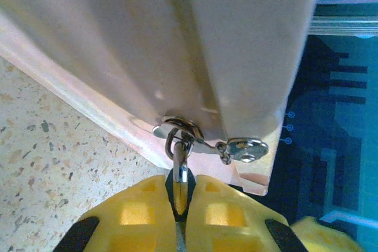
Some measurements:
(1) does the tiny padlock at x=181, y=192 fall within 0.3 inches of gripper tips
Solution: No
